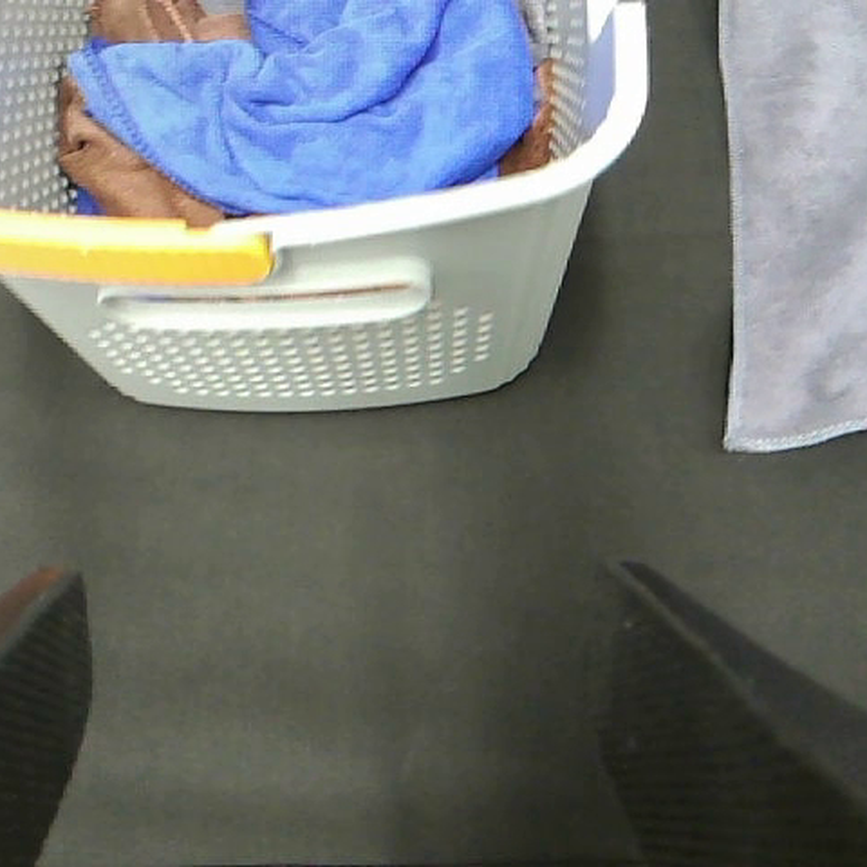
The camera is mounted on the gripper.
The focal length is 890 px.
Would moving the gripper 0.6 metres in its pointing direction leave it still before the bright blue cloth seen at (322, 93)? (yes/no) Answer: No.
